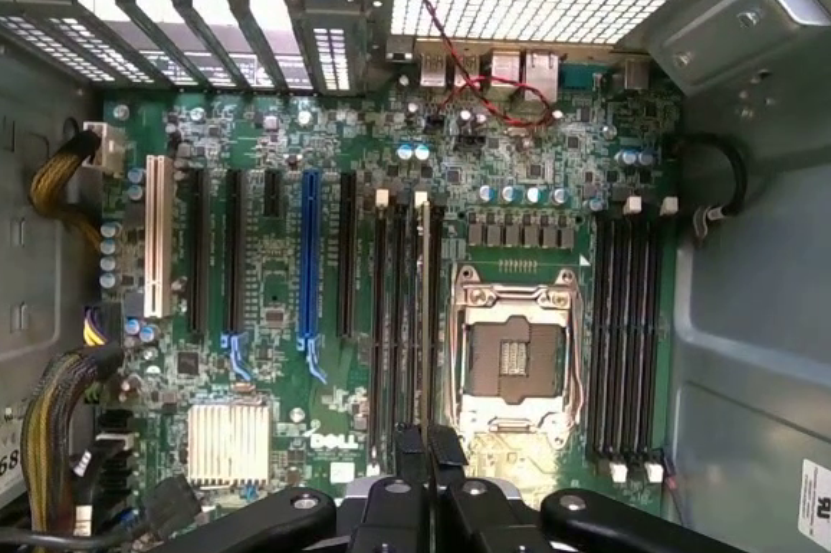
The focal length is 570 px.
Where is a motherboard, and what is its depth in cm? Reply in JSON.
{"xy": [329, 273], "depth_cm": 31.6}
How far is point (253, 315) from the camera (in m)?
0.316
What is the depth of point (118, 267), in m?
0.310
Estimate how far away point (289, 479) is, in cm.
32.0
